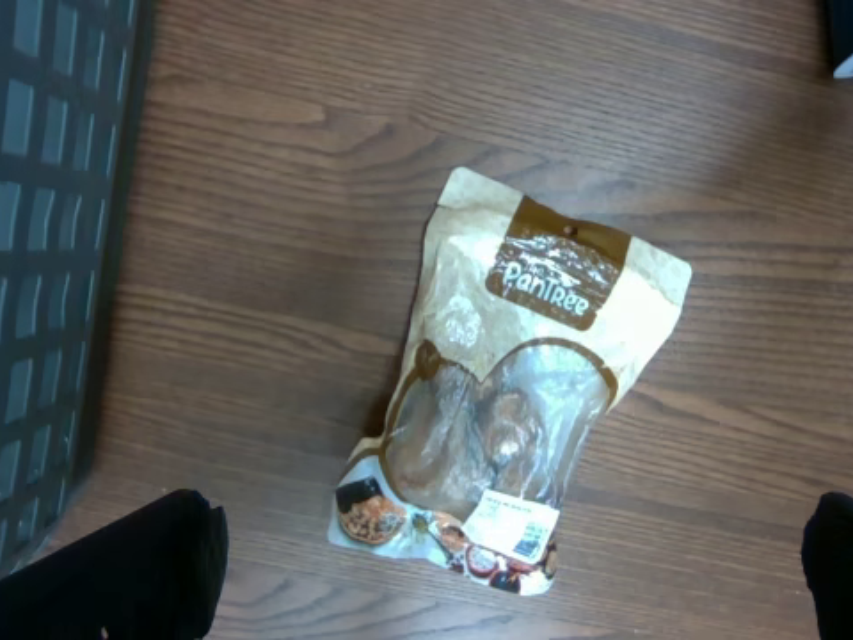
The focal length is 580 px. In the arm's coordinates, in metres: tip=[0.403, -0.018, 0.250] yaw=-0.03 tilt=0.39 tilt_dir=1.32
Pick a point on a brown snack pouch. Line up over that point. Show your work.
Brown snack pouch: at (550, 294)
Going straight down, the gripper lands at: (455, 349)
Error right in the image ≈ 0.054 m
Error up in the image ≈ 0.032 m
Image right, in the arm's axes = (cos(yaw), sin(yaw)) = (cos(-0.03), sin(-0.03)) = (1.000, -0.030)
Image up, in the arm's axes = (-sin(yaw), cos(yaw)) = (0.030, 1.000)
Move = error right × image right + error up × image up = 0.054 × (1.000, -0.030) + 0.032 × (0.030, 1.000) = (0.055, 0.030) m
New position = tip + move = (0.403, -0.018) + (0.055, 0.030) = (0.458, 0.012) m
Length of the move = √(0.055² + 0.030²) = 0.063 m
Lined up before the move (within 0.02 m)? 0.063 ≥ 0.02, so no
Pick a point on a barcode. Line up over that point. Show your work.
Barcode: at (530, 543)
Going straight down, the gripper lands at: (455, 349)
Error right in the image ≈ 0.043 m
Error up in the image ≈ -0.112 m
Image right, in the arm's axes = (cos(yaw), sin(yaw)) = (cos(-0.03), sin(-0.03)) = (1.000, -0.030)
Image up, in the arm's axes = (-sin(yaw), cos(yaw)) = (0.030, 1.000)
Move = error right × image right + error up × image up = 0.043 × (1.000, -0.030) + (-0.112) × (0.030, 1.000) = (0.040, -0.113) m
New position = tip + move = (0.403, -0.018) + (0.040, -0.113) = (0.443, -0.131) m
Length of the move = √(0.040² + (-0.113)²) = 0.120 m
Lined up before the move (within 0.02 m)? 0.120 ≥ 0.02, so no
